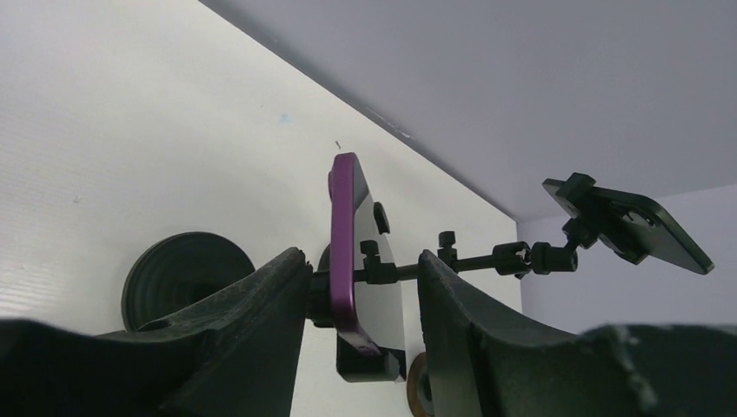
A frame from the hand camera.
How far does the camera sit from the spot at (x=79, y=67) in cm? About 29.7 cm
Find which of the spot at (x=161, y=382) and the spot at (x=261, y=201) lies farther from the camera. The spot at (x=261, y=201)
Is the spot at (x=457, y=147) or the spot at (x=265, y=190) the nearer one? The spot at (x=265, y=190)
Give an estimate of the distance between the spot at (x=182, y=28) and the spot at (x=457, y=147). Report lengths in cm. About 43.5 cm
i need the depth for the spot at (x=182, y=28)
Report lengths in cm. About 36.9 cm
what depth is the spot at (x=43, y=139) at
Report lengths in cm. About 27.1 cm
